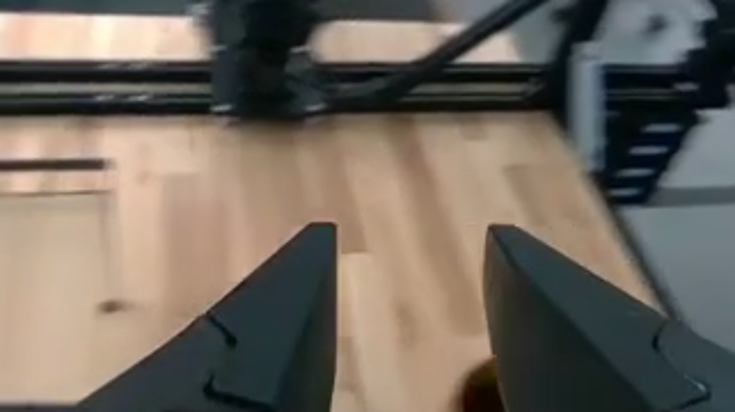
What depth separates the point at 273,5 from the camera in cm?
74.3

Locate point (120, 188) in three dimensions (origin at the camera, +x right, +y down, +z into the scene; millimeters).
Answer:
(-254, -19, 757)

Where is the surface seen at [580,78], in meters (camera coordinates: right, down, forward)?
(0.258, -0.156, 0.895)

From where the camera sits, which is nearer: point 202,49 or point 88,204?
point 88,204

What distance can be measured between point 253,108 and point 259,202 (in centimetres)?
13.2

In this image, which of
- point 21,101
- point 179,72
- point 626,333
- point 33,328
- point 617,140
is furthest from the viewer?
point 617,140

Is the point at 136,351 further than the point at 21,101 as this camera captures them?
No

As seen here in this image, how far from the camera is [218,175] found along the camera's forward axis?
79.1 cm

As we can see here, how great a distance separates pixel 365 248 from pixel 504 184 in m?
0.200

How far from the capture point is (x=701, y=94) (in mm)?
1030

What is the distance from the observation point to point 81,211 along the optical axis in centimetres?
53.6

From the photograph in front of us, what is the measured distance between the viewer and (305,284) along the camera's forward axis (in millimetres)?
83

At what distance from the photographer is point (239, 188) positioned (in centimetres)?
78.4

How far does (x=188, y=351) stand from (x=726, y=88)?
1107mm

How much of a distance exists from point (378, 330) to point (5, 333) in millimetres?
331

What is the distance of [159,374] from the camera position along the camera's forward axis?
0.208 ft

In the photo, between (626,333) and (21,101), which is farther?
(21,101)

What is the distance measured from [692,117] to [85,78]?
81.2 cm

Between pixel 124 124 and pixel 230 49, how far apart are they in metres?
0.144

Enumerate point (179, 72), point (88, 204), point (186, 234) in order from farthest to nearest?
point (179, 72)
point (186, 234)
point (88, 204)

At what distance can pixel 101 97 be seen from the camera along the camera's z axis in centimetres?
83.1

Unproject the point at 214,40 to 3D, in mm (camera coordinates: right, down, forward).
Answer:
(-178, -192, 841)

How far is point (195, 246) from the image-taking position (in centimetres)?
72.6
